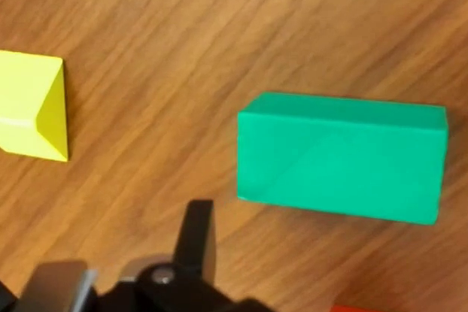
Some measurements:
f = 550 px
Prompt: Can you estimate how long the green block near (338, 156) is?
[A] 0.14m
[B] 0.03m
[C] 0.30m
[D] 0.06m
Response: [D]

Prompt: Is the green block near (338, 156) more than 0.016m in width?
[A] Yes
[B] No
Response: [A]

